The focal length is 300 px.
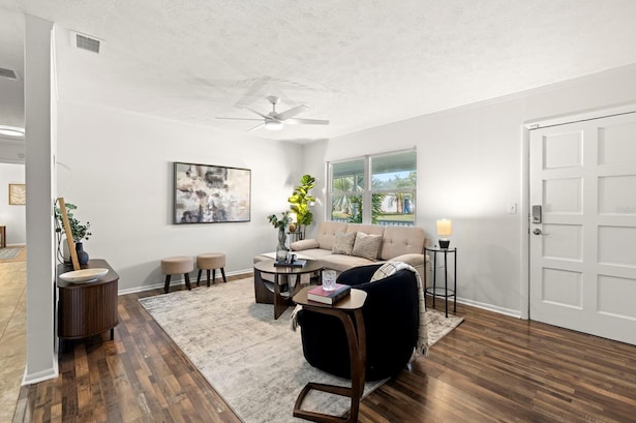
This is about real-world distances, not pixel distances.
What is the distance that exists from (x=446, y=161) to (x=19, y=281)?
7.11 m

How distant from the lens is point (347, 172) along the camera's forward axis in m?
5.83

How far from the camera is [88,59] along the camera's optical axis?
287cm

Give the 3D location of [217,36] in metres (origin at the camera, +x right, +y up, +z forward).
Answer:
(-0.80, 1.40, 2.42)

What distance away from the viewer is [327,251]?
17.2 feet

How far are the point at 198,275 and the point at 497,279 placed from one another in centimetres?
438

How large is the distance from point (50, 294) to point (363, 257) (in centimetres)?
354

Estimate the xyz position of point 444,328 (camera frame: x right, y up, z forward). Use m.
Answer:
(1.34, -1.24, 3.19)

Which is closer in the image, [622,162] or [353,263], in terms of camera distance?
[622,162]

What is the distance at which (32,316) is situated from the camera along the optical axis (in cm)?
222

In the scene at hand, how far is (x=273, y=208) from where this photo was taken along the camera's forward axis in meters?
6.21

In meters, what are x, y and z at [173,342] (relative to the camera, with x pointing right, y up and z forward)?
(-1.36, -1.24, 2.86)

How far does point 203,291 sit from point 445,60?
4246mm

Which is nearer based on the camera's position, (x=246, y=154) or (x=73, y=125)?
(x=73, y=125)

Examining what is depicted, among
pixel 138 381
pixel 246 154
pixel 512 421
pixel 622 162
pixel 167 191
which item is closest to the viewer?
pixel 512 421

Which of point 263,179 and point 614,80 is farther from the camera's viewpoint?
point 263,179

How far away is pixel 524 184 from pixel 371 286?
2.64 metres

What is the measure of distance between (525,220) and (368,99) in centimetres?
238

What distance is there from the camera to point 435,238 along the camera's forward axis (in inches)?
172

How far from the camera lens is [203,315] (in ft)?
11.5

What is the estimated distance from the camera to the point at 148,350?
2726 mm

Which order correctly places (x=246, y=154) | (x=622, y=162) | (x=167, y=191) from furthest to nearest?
1. (x=246, y=154)
2. (x=167, y=191)
3. (x=622, y=162)

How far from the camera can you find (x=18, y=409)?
1.94 m
